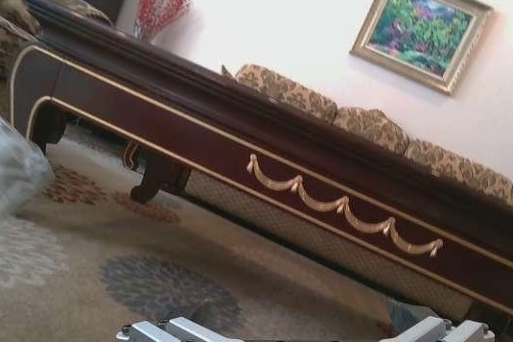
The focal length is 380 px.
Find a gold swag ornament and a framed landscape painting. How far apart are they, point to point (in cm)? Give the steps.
Gold swag ornament: at (343, 211), depth ≈ 81.2 cm
Framed landscape painting: at (422, 34), depth ≈ 266.1 cm
Difference across the image ≈ 158.5 cm
Depth difference = 266.1 - 81.2 = 184.9 cm
Distance = sqrt(difference across the image^2 + depth difference^2) = sqrt(158.5^2 + 184.9^2) = 243.5 cm
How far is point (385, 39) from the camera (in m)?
2.699
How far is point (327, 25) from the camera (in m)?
2.746
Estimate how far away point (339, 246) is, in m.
1.916
